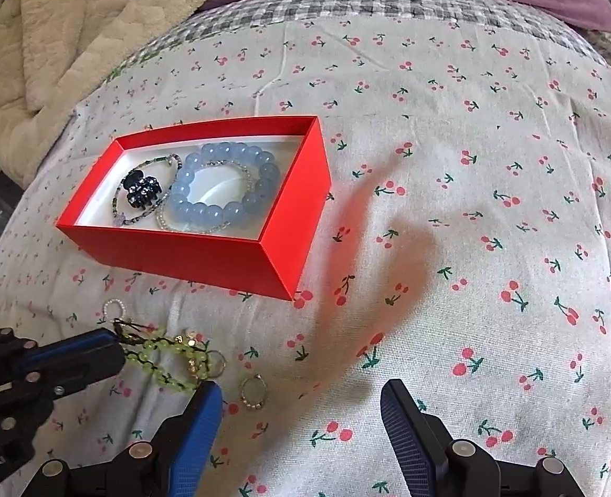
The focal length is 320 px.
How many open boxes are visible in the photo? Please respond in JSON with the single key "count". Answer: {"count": 1}
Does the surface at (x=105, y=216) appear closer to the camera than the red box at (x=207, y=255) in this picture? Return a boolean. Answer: false
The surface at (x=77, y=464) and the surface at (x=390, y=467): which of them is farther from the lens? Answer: surface at (x=77, y=464)
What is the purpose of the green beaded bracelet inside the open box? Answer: The beaded bracelet made of large round beads inside the open box is pale blue, not green.
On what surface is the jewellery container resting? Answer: A white cloth with a cherry print
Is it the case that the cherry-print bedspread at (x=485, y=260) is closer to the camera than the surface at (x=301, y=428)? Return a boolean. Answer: false
